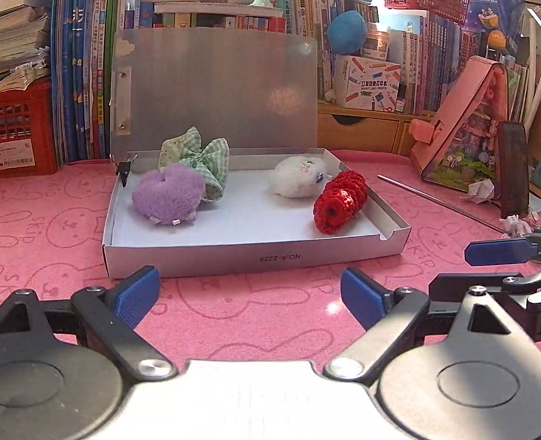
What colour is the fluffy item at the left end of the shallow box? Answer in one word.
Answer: Purple
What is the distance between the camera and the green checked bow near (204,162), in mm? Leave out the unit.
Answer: 392
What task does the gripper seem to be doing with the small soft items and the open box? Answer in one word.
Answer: Sorting
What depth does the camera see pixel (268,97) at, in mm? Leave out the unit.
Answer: 465
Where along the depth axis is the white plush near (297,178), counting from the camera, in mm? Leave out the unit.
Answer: 391
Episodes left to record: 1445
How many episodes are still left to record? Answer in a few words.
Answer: 1445 episodes
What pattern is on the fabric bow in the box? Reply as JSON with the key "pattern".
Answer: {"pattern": "checked"}
